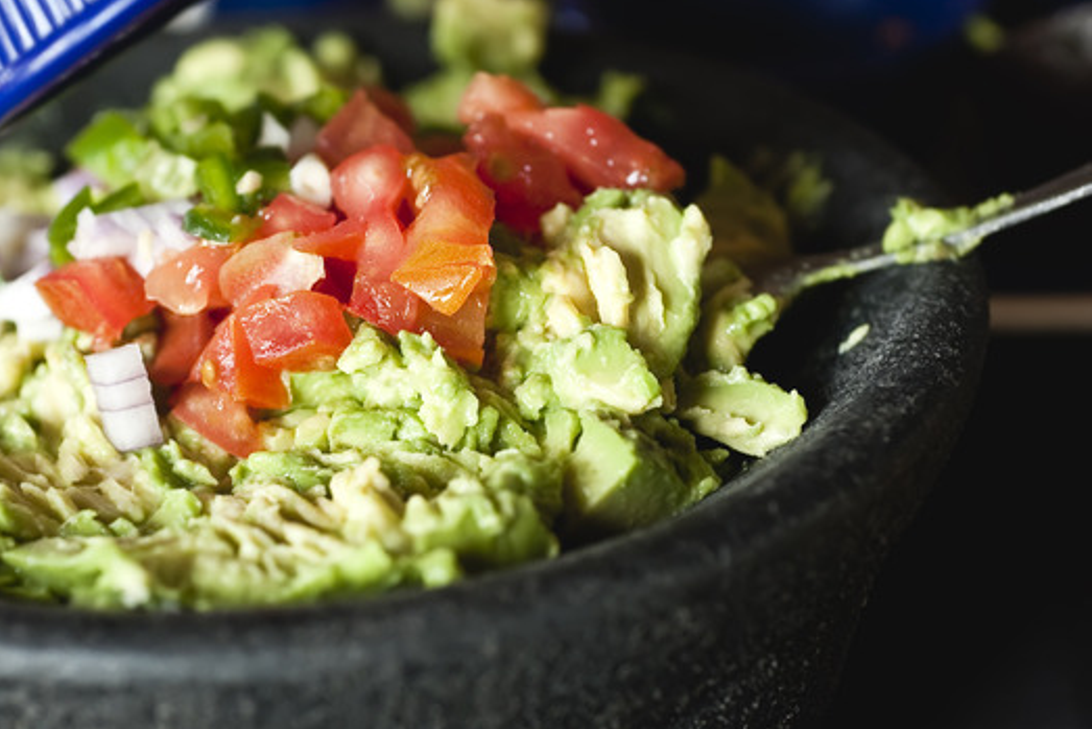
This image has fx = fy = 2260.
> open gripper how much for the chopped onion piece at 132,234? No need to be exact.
roughly 10 mm
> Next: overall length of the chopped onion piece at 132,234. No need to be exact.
roughly 19 mm
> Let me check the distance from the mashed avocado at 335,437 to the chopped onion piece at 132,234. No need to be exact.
roughly 50 mm
